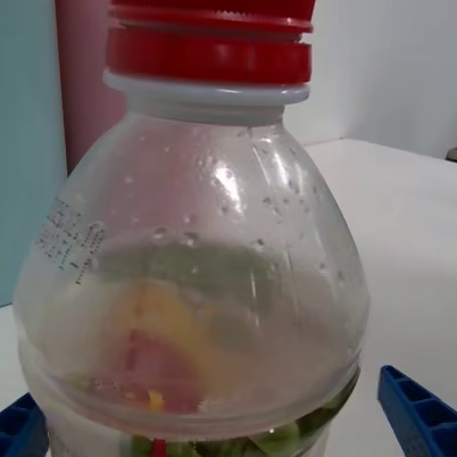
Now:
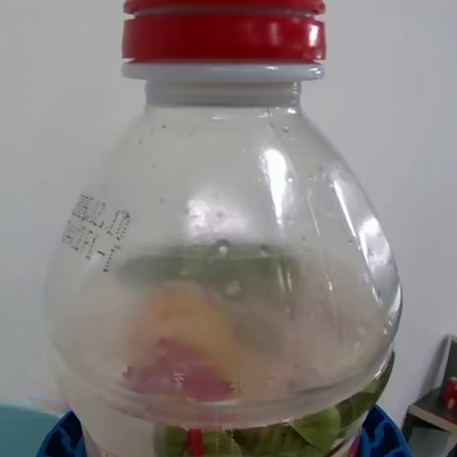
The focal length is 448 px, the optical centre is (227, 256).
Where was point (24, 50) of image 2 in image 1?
out of view
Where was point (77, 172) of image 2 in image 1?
out of view
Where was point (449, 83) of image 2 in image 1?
out of view
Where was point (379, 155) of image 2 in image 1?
out of view
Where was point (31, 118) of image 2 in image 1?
out of view
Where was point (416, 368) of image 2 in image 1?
[455, 101]
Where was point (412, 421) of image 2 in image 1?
hidden
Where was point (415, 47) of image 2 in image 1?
out of view
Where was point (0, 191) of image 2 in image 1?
out of view
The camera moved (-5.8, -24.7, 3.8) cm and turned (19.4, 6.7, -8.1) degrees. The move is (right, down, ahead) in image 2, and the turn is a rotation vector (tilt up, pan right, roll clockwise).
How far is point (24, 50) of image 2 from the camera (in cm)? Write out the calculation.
In image 1: out of view, so can't triangulate
Depth ~ 30.4 cm
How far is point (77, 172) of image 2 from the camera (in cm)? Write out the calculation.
In image 1: out of view, so can't triangulate
Depth ~ 35.6 cm
